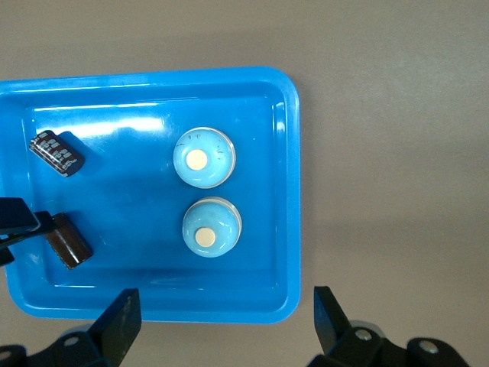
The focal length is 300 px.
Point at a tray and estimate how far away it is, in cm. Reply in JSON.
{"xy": [153, 313], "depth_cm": 32.3}
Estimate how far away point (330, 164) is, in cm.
31.1
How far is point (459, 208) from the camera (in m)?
0.307
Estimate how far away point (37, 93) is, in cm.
29.7
